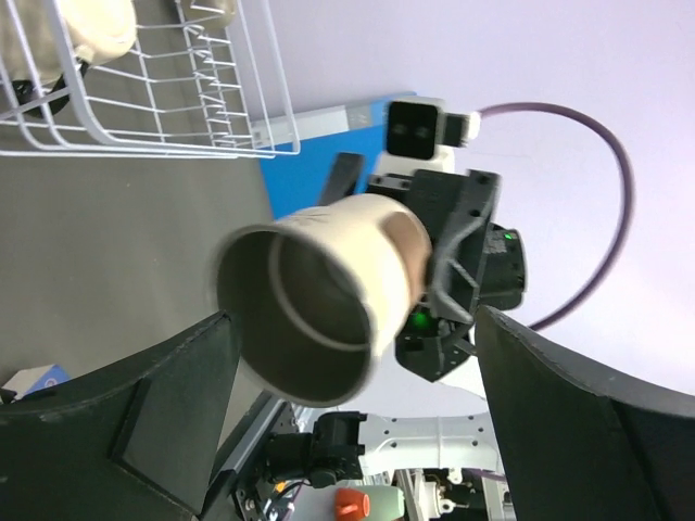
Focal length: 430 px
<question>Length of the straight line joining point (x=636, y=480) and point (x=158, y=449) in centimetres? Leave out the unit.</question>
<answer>9</answer>
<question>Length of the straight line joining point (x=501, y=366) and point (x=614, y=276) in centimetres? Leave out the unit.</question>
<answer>77</answer>
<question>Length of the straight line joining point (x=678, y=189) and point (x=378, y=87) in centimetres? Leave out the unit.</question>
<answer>54</answer>
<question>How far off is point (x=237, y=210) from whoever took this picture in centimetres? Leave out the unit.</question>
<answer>66</answer>
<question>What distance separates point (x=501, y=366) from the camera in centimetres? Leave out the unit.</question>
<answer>12</answer>
